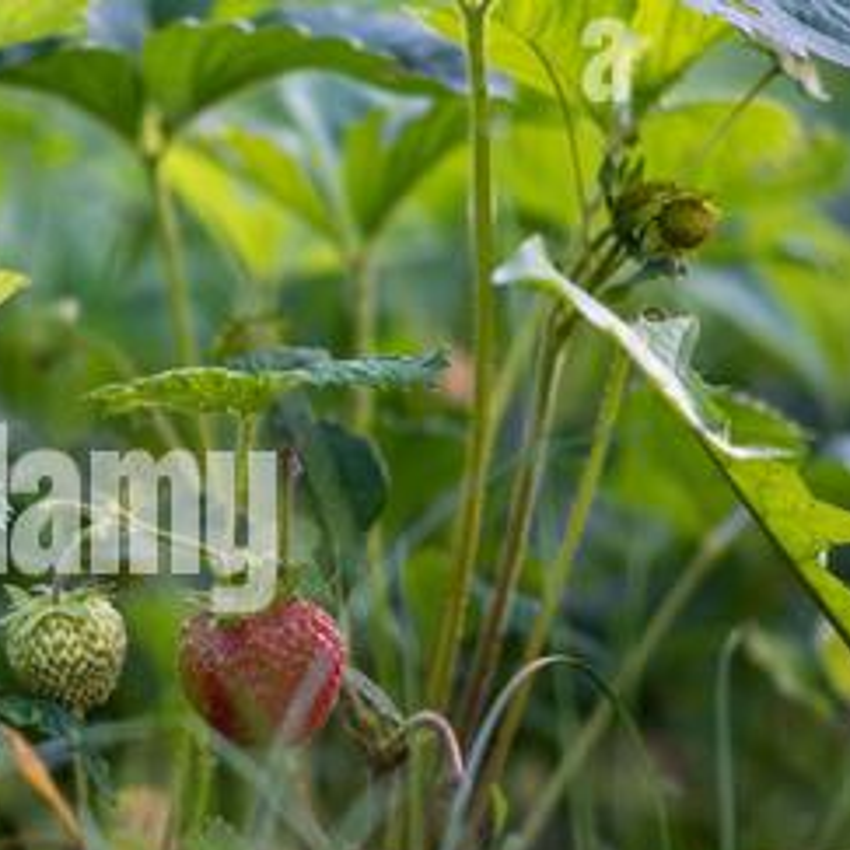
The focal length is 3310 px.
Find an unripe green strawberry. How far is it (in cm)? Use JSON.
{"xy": [68, 645], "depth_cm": 58.2}
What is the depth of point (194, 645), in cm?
59.7
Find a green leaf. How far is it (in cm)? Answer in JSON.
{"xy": [267, 383], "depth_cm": 56.4}
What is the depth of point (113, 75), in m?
0.718
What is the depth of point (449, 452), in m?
0.740
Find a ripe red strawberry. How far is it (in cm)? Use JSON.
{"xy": [264, 673], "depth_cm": 58.7}
